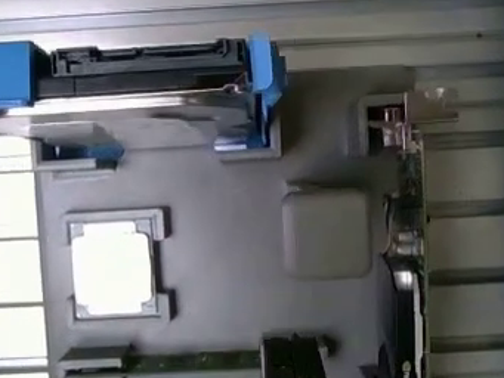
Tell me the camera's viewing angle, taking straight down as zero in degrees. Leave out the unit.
1
